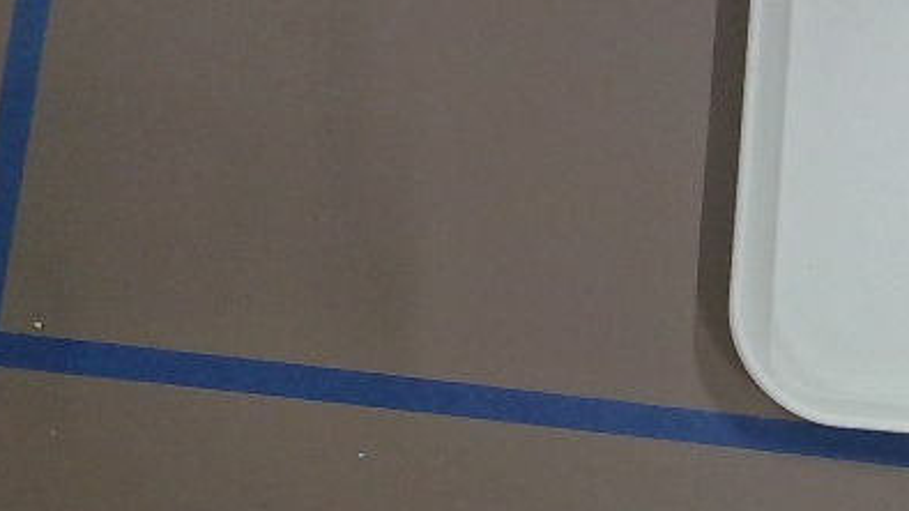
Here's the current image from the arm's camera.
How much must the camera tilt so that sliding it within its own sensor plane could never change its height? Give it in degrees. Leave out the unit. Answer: 11
